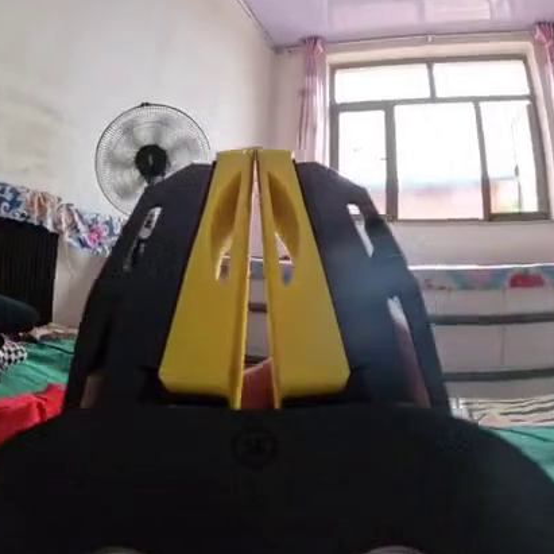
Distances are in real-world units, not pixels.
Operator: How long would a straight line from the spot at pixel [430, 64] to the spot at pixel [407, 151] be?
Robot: 1.24 m
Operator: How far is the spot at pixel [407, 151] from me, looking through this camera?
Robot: 4.21 m
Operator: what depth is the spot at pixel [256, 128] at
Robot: 4.16 m
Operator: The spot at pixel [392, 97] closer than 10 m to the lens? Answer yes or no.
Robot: yes
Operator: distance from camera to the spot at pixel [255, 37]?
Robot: 3.94 m
